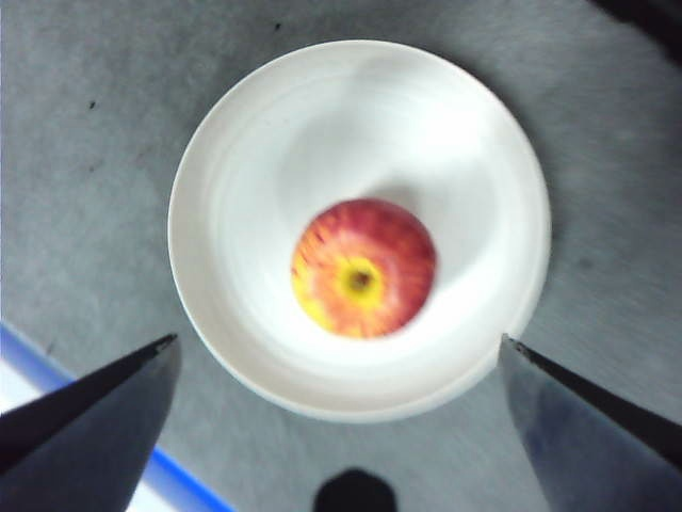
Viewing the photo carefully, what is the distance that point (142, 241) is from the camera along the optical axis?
29.4 centimetres

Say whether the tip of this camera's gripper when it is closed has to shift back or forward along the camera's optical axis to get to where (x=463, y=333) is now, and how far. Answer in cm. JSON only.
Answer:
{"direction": "forward", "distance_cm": 13.1}

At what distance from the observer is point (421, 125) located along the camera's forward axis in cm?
25.9

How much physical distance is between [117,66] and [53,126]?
5.5 cm

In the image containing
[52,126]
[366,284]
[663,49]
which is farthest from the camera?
[52,126]

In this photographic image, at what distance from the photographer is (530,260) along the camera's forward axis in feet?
0.810

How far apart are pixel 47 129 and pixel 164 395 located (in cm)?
24.8

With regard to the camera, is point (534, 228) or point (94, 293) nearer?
point (534, 228)

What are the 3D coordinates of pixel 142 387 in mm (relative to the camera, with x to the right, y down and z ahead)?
(-46, 30, 107)

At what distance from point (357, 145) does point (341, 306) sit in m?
0.097

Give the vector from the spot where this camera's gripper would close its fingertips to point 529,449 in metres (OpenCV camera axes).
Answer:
(0.044, 0.022, -0.016)

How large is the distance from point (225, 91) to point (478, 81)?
0.460 feet

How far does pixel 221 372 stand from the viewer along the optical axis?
0.976 ft

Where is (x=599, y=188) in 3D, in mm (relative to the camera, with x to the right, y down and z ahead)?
(132, -35, 254)

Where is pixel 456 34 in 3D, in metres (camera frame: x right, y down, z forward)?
(0.057, -0.116, 0.255)

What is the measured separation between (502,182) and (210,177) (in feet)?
0.521

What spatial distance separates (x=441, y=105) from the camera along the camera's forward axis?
9.85 inches

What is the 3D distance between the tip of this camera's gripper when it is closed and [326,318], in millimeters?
90

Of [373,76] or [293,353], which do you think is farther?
[293,353]

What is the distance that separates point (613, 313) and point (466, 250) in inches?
3.37

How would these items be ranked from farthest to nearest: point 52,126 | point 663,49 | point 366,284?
point 52,126
point 663,49
point 366,284

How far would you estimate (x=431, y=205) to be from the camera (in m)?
0.265

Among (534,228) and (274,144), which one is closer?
(534,228)

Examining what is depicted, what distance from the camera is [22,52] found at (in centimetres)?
28.8

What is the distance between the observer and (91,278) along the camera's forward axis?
0.301 meters

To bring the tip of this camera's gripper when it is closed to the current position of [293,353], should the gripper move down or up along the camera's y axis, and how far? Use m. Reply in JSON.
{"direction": "down", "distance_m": 0.032}

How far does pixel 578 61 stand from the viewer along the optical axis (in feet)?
0.813
